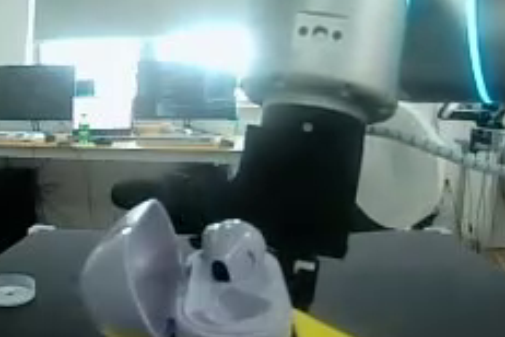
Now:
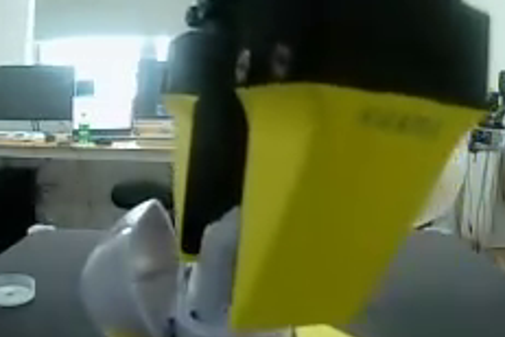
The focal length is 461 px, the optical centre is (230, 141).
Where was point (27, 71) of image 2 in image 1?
[27, 71]
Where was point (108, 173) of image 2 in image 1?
[108, 173]
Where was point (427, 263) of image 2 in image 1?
[427, 264]
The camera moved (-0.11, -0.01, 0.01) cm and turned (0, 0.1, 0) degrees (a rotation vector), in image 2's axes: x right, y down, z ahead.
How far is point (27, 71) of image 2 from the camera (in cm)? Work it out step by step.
Match in image 1: (27, 71)
Lens distortion: too large to triangulate
Depth by eye: about 248.4 cm
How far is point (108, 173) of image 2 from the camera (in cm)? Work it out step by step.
Match in image 1: (108, 173)
Lens distortion: small
Corrected for the turn = (108, 173) rotated by (0, -0.1, 0) degrees = (107, 173)
Parallax in x = 107 - 108 = -1 px, too small to triangulate
Depth by eye: about 263.7 cm
